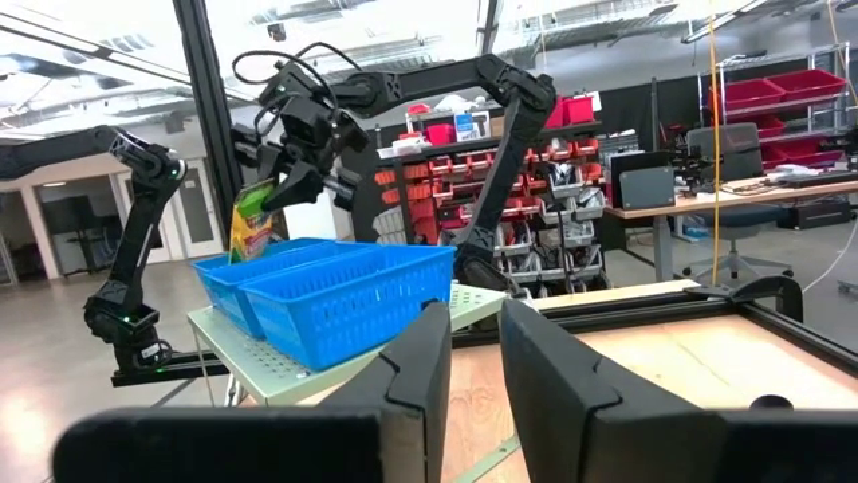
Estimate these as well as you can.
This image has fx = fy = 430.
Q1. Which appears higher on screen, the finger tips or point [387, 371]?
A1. the finger tips

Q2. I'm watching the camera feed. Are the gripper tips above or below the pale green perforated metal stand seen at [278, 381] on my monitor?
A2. above

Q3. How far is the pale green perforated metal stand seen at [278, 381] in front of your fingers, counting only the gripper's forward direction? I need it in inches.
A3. 5.8 in

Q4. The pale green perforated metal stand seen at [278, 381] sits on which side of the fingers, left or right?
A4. left

